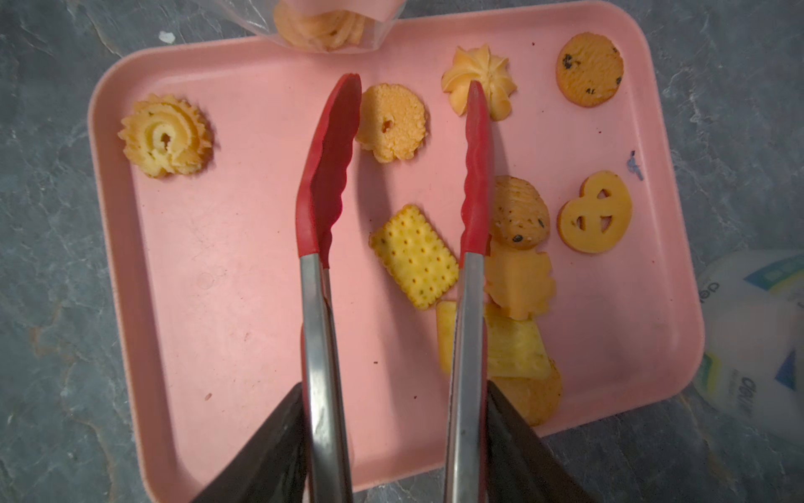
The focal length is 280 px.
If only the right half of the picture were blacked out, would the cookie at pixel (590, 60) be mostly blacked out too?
yes
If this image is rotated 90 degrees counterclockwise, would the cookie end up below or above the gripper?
above
